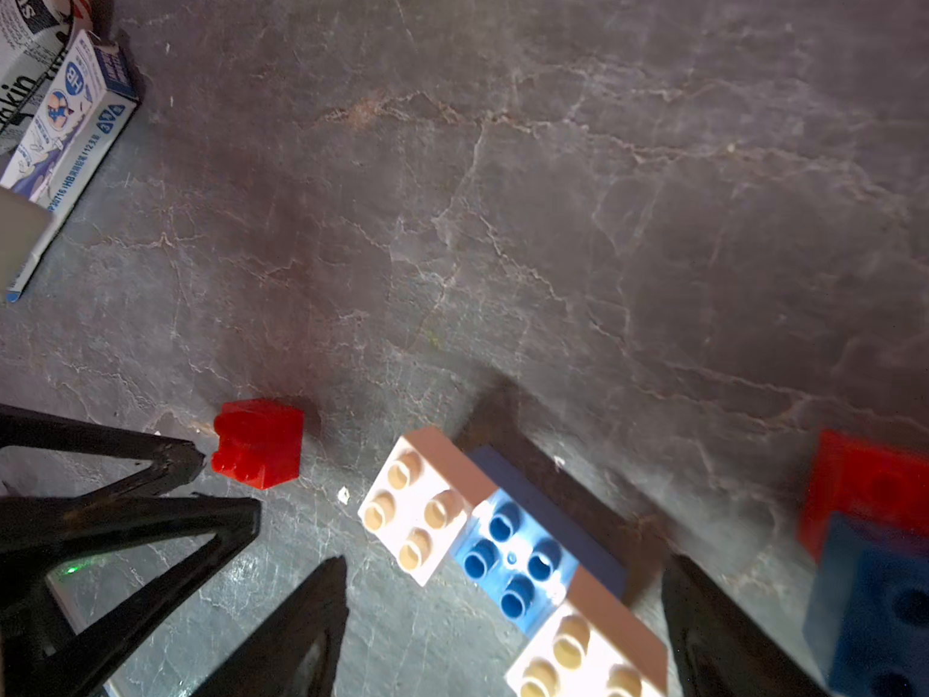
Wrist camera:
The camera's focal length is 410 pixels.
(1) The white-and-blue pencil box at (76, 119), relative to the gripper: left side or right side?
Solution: Left.
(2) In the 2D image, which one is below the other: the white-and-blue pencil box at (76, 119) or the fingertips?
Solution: The fingertips appear below the white-and-blue pencil box at (76, 119) in the 2D image.
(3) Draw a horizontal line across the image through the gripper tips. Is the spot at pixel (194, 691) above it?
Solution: No.
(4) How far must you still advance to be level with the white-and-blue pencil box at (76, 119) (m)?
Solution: The white-and-blue pencil box at (76, 119) is 0.215 m ahead.
